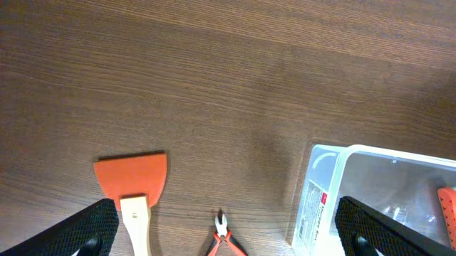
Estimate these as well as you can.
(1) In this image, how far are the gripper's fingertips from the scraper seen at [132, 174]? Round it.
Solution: Approx. 0.26 m.
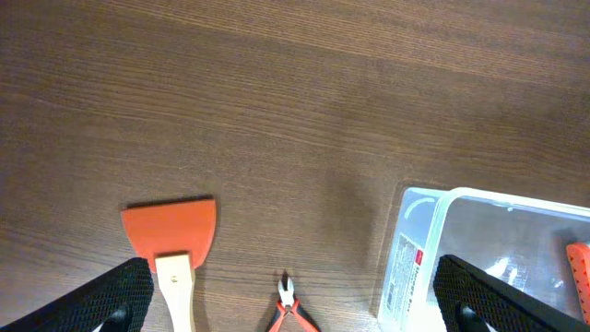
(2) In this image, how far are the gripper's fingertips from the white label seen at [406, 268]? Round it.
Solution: Approx. 0.22 m.
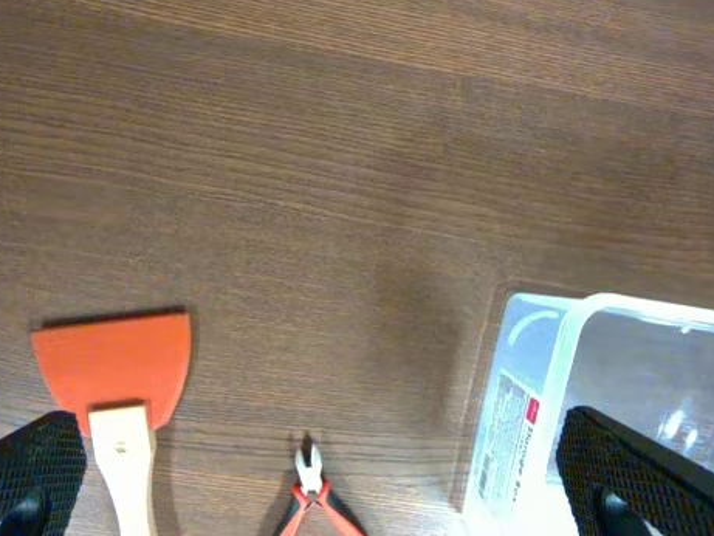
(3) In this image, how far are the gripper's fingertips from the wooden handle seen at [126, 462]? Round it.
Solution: Approx. 0.26 m.
